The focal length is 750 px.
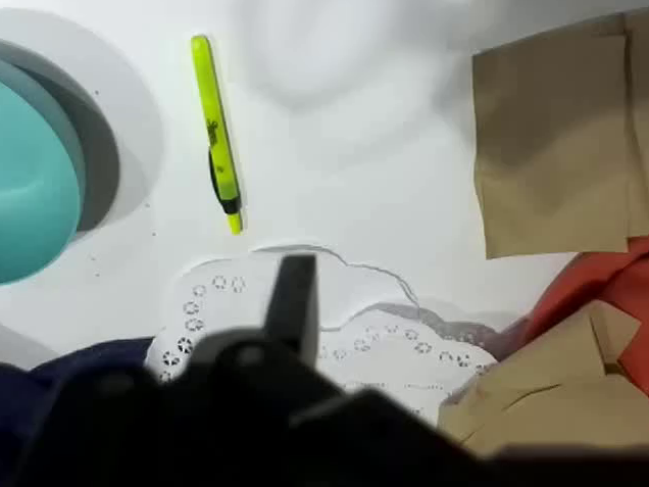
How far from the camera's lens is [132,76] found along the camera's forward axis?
53.2 centimetres

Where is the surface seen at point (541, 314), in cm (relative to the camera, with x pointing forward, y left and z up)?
(63.1, -18.5, -6.1)

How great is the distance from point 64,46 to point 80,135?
6.8 cm

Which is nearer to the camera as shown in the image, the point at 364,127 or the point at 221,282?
the point at 364,127

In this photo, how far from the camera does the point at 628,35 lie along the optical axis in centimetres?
50.2

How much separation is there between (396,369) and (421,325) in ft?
0.181

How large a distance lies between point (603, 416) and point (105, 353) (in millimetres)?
427

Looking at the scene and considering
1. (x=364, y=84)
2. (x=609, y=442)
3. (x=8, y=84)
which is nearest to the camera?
(x=8, y=84)

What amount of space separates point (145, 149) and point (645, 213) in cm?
37.9

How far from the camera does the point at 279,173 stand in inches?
22.73

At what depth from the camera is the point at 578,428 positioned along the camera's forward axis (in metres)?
0.618

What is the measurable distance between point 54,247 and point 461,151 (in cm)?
30.3

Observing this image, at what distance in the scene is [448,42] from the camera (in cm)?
51.4

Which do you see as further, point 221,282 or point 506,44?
point 221,282

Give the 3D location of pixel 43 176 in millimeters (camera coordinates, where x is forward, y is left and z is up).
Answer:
(568, 207, 51)

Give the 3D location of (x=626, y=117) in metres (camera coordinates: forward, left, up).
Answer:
(0.526, -0.219, 0.091)

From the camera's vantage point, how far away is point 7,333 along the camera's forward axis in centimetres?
67.3

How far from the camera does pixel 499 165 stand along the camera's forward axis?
22.01 inches

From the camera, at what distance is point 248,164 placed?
57.3cm

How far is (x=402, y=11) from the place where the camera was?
502 millimetres

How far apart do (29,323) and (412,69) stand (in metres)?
0.394

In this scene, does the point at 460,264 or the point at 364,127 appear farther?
the point at 460,264

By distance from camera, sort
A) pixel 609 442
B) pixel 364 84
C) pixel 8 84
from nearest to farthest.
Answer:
1. pixel 8 84
2. pixel 364 84
3. pixel 609 442
